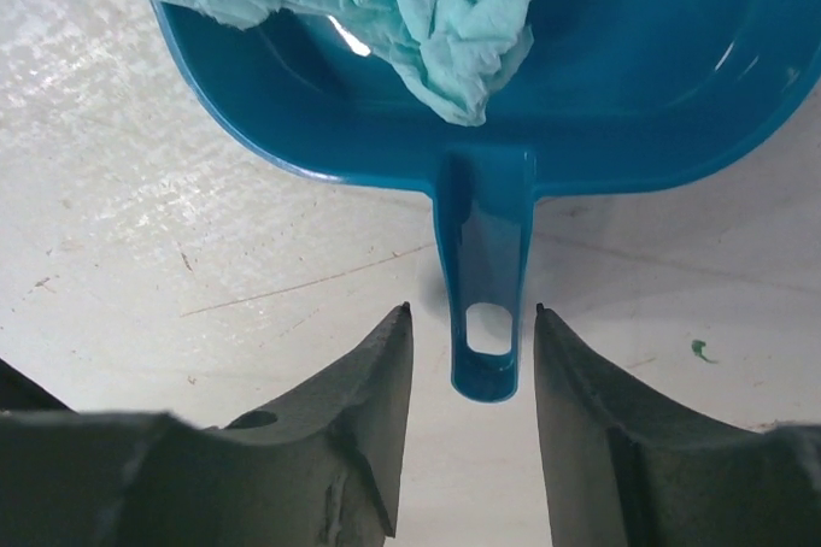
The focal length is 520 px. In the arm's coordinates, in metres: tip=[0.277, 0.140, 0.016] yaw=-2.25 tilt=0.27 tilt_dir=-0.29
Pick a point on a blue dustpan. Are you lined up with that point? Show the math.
Blue dustpan: pixel (675, 64)
Spot straight below the gripper: (473, 316)
Error right in the image ≈ 0.042 m
Error up in the image ≈ 0.072 m
Image right, in the arm's axes = (cos(yaw), sin(yaw)) = (cos(-2.25), sin(-2.25)) = (-0.628, -0.778)
Image up, in the arm's axes = (-sin(yaw), cos(yaw)) = (0.778, -0.628)
Move = error right × image right + error up × image up = 0.042 × (-0.628, -0.778) + 0.072 × (0.778, -0.628) = (0.030, -0.078) m
Goal = tip + move = (0.277, 0.140) + (0.030, -0.078) = (0.307, 0.062) m
Length of the move = √(0.030² + (-0.078)²) = 0.084 m
Lined up (within 0.02 m)? 0.084 ≥ 0.02, so no
